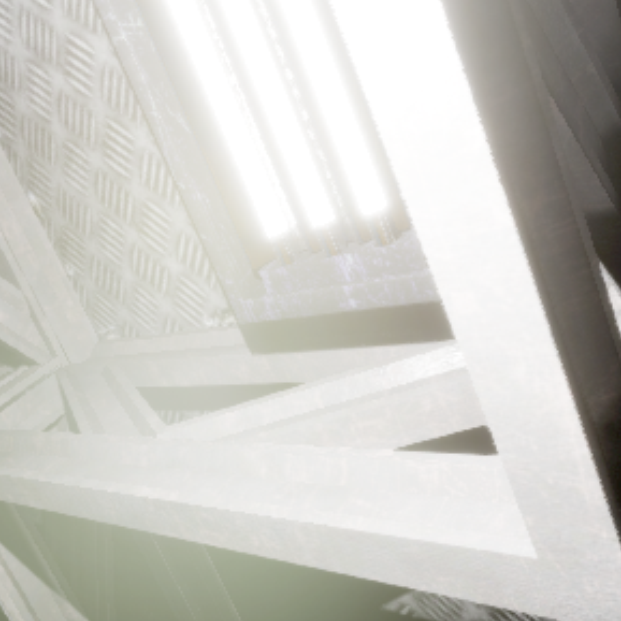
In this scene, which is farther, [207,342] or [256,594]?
[256,594]

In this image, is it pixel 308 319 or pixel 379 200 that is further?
pixel 308 319

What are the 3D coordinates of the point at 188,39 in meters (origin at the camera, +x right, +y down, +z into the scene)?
(-0.25, -0.54, 1.34)

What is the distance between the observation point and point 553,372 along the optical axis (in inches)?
31.2

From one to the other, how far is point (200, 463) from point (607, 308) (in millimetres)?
899

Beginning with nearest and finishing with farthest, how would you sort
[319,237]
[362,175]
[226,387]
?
[362,175] → [319,237] → [226,387]

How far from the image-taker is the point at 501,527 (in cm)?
106

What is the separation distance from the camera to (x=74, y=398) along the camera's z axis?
213 centimetres

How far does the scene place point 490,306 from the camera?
79 cm

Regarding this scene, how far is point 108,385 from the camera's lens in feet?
7.37

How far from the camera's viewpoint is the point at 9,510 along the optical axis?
2299 millimetres

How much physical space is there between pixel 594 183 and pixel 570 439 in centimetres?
40

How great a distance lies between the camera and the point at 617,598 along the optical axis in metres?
0.90

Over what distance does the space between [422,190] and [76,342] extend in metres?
2.14

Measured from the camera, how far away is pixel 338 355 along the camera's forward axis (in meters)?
1.77

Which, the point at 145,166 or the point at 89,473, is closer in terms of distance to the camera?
the point at 89,473

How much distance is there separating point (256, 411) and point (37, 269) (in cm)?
134

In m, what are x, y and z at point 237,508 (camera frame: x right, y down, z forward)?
(-0.14, 0.36, 1.25)

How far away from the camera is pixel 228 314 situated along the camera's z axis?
2.21m

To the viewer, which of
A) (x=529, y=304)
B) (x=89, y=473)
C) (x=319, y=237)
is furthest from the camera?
(x=89, y=473)

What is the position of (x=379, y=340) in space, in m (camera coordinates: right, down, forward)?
(0.15, 0.07, 1.70)

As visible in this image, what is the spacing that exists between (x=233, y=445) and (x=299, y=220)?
19.7 inches

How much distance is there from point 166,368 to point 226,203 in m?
0.84
